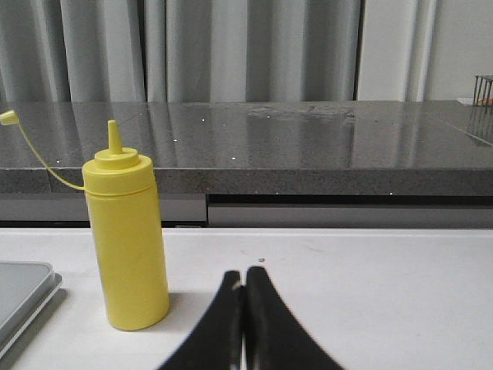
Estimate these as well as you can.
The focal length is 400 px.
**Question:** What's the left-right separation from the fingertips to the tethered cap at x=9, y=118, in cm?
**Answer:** left by 18.3 cm

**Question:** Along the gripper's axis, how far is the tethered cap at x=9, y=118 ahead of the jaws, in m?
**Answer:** 0.211 m

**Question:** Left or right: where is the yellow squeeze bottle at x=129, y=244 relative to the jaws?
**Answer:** left

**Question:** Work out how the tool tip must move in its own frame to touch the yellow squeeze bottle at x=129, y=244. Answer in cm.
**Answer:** left by 10.8 cm / down by 10.4 cm / forward by 22.5 cm

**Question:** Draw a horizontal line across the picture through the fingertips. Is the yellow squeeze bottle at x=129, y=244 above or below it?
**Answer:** above

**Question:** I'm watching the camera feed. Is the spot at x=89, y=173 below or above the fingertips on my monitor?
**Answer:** above

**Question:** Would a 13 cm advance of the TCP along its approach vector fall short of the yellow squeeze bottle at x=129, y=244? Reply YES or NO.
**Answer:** YES

